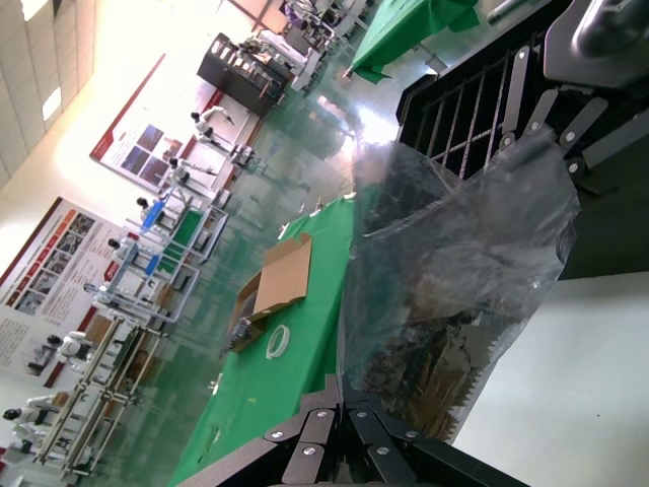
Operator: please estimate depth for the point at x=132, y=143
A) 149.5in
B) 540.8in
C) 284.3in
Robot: C
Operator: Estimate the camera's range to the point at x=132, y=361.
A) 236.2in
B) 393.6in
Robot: A
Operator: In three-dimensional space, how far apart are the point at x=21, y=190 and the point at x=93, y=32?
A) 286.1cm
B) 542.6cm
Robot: A
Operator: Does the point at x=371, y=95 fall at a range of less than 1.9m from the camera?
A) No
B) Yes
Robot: A
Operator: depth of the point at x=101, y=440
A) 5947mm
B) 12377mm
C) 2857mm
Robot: A
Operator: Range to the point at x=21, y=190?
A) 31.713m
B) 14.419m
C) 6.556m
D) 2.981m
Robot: C
